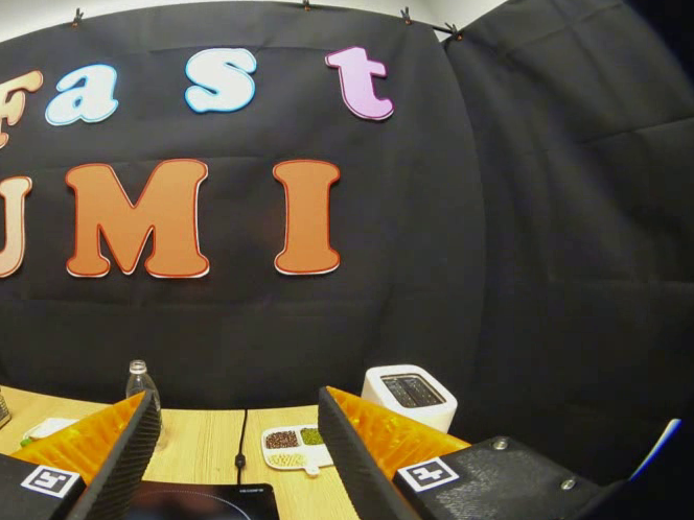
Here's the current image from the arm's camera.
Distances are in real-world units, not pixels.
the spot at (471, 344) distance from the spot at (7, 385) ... 141 cm
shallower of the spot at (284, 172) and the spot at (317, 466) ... the spot at (317, 466)
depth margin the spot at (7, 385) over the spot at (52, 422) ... 12 cm
